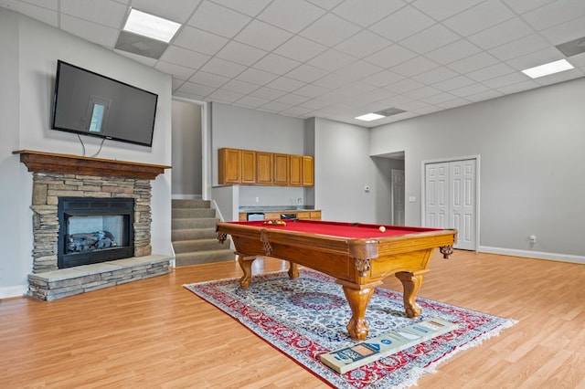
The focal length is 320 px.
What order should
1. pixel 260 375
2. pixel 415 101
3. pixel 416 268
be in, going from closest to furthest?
pixel 260 375 < pixel 416 268 < pixel 415 101

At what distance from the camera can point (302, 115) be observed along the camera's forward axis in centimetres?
788

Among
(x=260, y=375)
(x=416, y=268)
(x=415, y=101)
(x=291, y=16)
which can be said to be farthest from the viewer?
(x=415, y=101)

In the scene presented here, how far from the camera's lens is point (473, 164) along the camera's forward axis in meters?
6.86

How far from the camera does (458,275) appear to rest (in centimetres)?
455

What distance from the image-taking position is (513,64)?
4906mm

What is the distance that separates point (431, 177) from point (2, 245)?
7.71 metres

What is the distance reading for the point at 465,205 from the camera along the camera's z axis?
696 centimetres

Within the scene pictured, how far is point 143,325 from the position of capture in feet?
9.00

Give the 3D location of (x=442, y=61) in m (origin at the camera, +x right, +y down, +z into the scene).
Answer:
(2.23, -1.97, 4.81)

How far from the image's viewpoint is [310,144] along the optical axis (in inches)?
318

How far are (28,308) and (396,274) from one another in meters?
3.54

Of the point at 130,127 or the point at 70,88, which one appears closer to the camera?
the point at 70,88

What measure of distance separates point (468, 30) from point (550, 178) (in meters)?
3.50

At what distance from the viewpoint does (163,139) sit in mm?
5219

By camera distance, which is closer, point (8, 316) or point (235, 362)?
point (235, 362)

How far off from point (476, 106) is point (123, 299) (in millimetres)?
7182

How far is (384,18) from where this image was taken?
12.1 ft

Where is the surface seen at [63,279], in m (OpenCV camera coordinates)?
(-2.46, 0.92, 3.50)

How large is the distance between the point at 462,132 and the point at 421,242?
5.46 meters

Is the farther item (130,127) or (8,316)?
(130,127)

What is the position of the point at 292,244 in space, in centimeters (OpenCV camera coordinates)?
(0, 40, 261)

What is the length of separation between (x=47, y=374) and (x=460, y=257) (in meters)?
6.09
